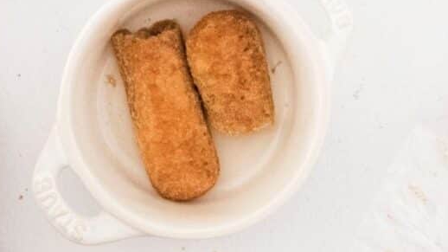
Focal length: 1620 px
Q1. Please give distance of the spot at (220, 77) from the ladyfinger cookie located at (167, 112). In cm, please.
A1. 2.4 centimeters.

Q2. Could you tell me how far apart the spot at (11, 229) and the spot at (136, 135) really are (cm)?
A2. 6.3 centimeters.

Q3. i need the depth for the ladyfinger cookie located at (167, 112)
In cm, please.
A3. 62.0 centimeters.

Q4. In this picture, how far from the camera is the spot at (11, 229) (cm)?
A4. 63.7 centimeters.

